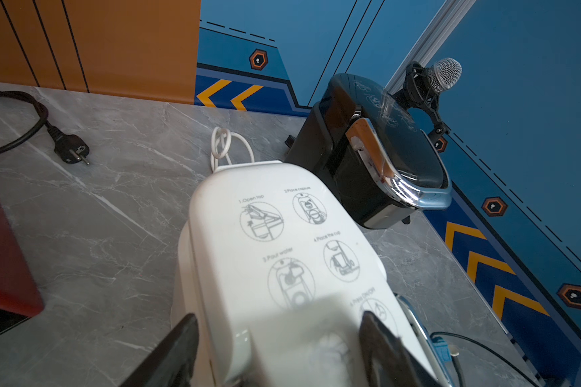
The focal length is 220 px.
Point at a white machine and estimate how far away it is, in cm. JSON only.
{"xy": [281, 272], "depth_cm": 10.2}
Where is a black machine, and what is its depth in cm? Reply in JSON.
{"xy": [361, 144], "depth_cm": 23.6}
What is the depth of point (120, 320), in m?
0.260
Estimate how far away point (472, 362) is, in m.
0.391
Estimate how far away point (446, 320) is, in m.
0.423
